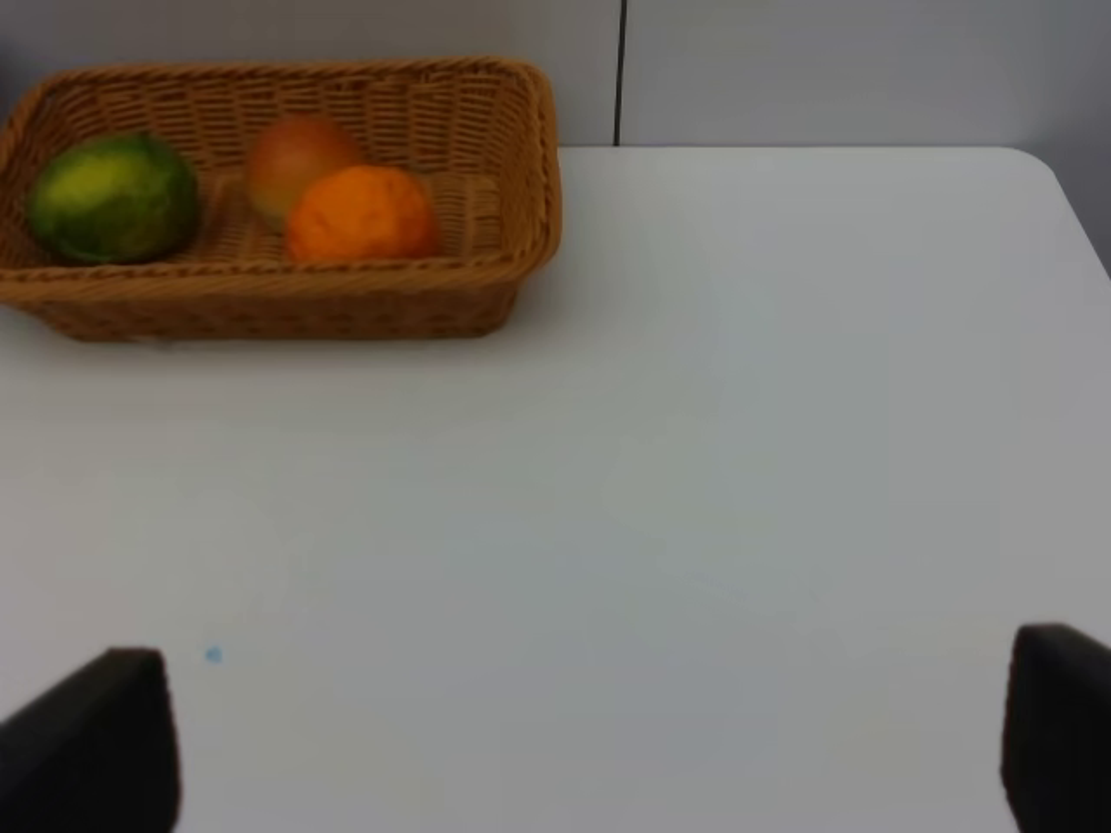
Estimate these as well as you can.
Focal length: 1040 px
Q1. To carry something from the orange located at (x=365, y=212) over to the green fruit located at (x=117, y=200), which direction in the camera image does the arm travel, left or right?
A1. left

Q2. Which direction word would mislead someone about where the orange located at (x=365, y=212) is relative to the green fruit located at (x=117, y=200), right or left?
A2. left

